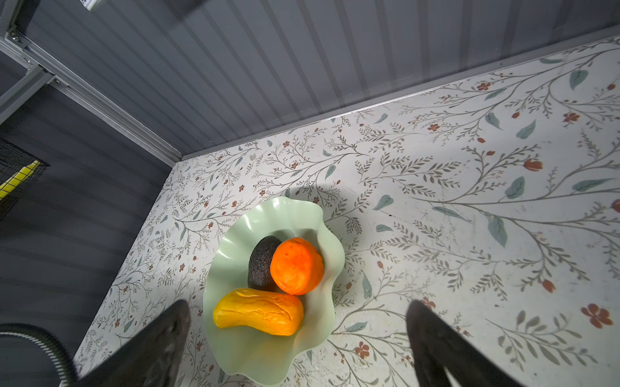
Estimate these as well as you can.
Looking at this image, is the pale green fruit bowl @ (253, 353) to the left of the gripper?
Yes
which is closer to the gripper's fingertips, the yellow oblong fruit @ (265, 311) or the blackish avocado? give the object's name.
The yellow oblong fruit
If the gripper moves 20 centimetres straight forward, do its fingertips undershoot the position level with the pale green fruit bowl @ (253, 353)?
No
Up or down in the image: which way must the pale green fruit bowl @ (253, 353) move to reach the blackish avocado?
Up
